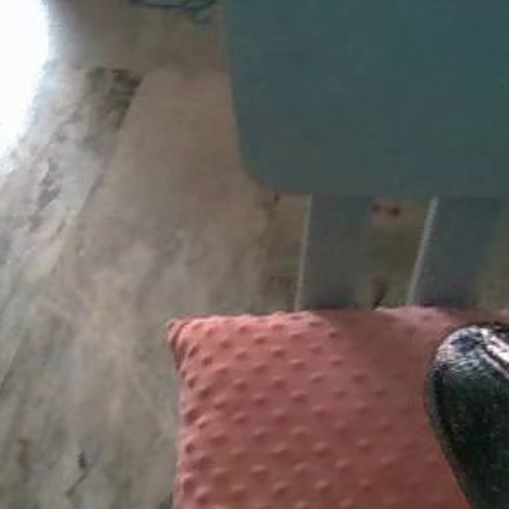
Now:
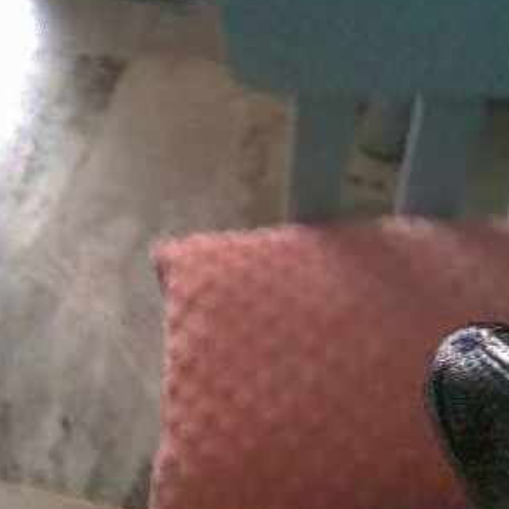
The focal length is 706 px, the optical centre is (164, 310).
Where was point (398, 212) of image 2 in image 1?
[411, 303]
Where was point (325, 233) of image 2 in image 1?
[338, 321]
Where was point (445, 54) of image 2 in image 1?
[462, 160]
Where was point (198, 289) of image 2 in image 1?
[212, 381]
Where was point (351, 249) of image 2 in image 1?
[364, 343]
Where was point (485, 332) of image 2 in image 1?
on the gripper
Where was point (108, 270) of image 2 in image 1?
[124, 301]
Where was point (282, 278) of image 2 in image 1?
[295, 375]
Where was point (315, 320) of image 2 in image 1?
[327, 423]
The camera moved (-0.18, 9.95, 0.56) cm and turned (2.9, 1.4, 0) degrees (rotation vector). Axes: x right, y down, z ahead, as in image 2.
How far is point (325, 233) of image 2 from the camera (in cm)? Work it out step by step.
In image 1: (338, 321)
Lens distortion: small
Corrected for the turn = (338, 321) rotated by (-2.9, -1.4, 0) degrees = (320, 357)
Disparity in y = 357 − 233 = 124 px
Pixels from centre = 357 − 310 = 47 px
Depth = (focal length × move down − pixels from centre × move ahead) ÷ disparity = (706 × 9.95 − 47 × 0.56) ÷ 124 = (7024.7 − 26.32) ÷ 124 = 6998.38 ÷ 124 = 56.4 cm
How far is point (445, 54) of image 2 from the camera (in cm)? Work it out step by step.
In image 1: (462, 160)
Lens distortion: small
Corrected for the turn = (462, 160) rotated by (-2.9, -1.4, 0) degrees = (439, 198)
Disparity in y = 198 − 54 = 144 px
Pixels from centre = 198 − 310 = -112 px
Depth = (focal length × move down − pixels from centre × move ahead) ÷ disparity = (706 × 9.95 − (-112) × 0.56) ÷ 144 = (7024.7 − (-62.72)) ÷ 144 = 7087.42 ÷ 144 = 49.2 cm
